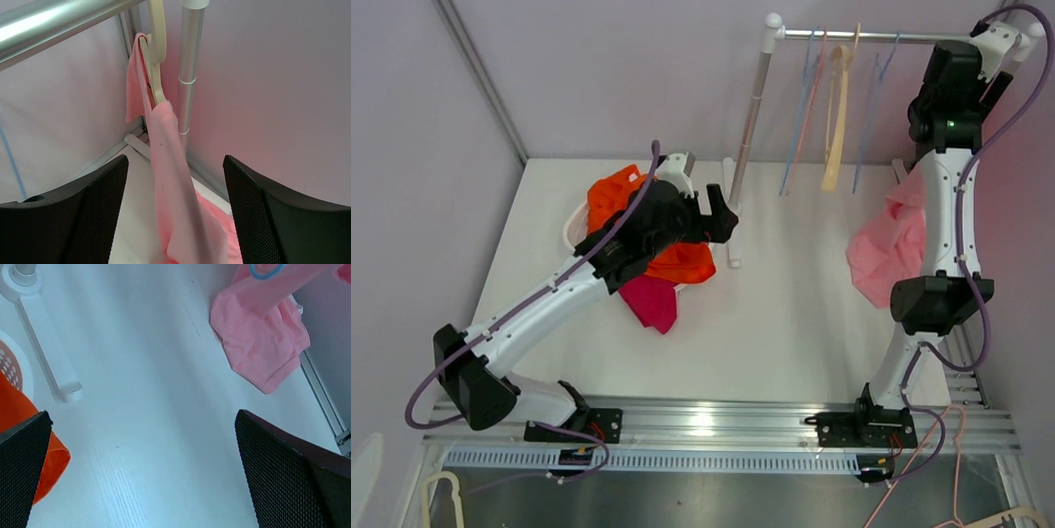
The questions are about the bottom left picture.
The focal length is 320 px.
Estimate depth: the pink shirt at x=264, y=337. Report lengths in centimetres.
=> ~63.9 cm
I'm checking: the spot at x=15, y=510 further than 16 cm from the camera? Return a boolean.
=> False
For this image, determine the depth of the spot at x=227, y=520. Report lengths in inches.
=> ~19.5 in
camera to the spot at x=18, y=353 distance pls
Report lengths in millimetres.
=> ~325 mm
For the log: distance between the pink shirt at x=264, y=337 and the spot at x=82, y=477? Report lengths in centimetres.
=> ~43.7 cm
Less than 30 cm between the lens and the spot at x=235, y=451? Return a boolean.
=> False
